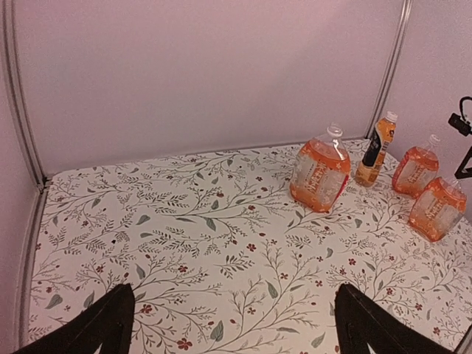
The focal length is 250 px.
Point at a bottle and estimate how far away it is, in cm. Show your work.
Position in the image: (321, 169)
Edges: (299, 152), (347, 180)
Size in pixels = √((347 - 299)² + (180 - 152)²) = 56 px
True size ≈ 11.3 cm
Distance = focal length × true size / size in pixels = 250 × 11.3 / 56 = 50.4 cm
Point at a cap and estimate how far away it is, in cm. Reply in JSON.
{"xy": [392, 117], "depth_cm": 52.8}
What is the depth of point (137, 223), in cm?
44.5
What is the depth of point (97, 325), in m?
0.063
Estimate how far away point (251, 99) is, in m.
0.666
